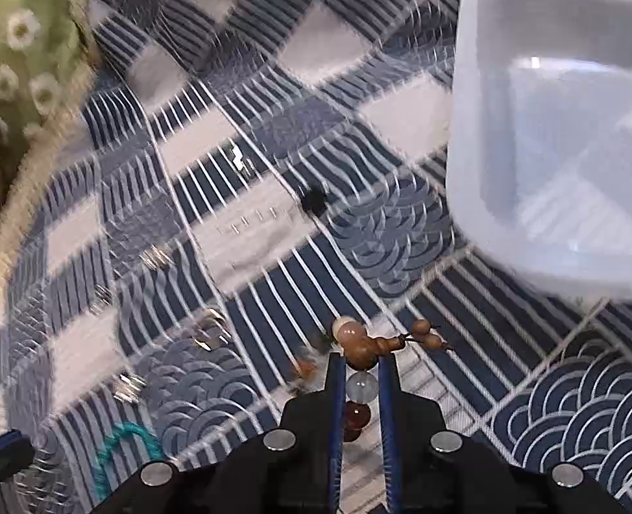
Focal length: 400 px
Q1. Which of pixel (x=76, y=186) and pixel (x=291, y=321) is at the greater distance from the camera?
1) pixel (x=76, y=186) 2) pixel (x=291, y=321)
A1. 1

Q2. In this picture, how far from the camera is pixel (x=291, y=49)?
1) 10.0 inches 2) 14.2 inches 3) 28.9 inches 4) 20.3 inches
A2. 2

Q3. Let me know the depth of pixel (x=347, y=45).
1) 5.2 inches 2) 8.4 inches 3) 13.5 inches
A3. 3

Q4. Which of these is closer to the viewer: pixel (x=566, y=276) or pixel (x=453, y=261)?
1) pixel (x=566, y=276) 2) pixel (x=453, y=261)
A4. 1

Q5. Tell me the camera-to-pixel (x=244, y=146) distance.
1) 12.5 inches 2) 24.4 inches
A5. 1

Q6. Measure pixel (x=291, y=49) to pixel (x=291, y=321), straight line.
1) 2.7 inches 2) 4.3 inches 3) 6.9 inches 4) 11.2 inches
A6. 4

